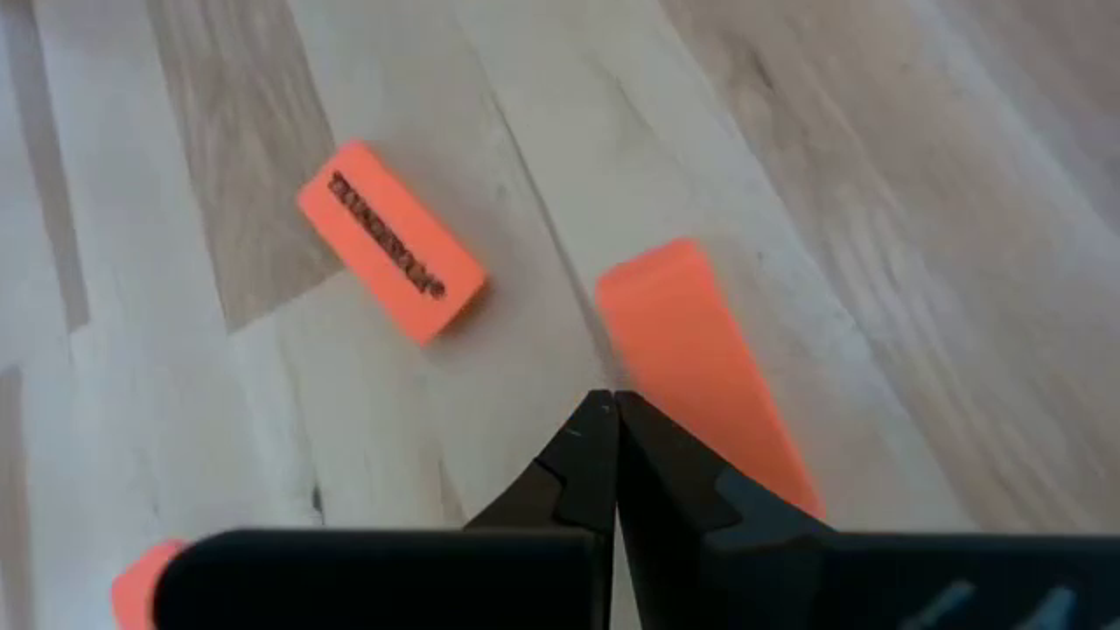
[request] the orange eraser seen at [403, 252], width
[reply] Around 0.8 in across.
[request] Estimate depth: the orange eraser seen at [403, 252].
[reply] Roughly 4.9 in.
